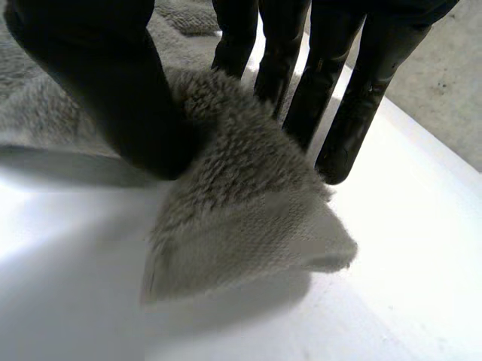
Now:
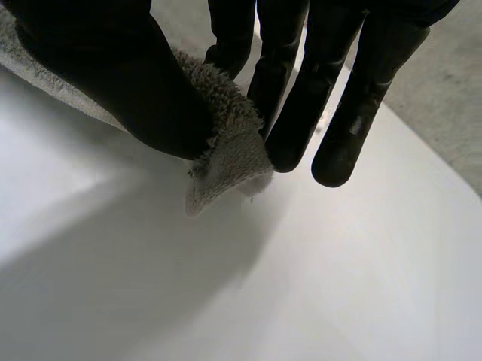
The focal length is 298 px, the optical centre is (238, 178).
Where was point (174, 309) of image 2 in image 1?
out of view
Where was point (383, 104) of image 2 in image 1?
[478, 173]
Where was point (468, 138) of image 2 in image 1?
out of view
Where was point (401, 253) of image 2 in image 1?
out of view
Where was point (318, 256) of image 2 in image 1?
out of view
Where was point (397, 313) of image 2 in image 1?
out of view
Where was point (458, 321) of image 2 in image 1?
out of view
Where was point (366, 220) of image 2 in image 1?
out of view
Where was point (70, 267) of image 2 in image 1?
out of view
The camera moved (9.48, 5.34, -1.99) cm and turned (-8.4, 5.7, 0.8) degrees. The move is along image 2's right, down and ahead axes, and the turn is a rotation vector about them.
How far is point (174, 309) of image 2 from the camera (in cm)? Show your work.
Same point in image 1: out of view, so can't triangulate
Depth ≈ 14.7 cm
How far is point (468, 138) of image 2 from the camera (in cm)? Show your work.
Same point in image 1: out of view, so can't triangulate
Depth ≈ 56.2 cm
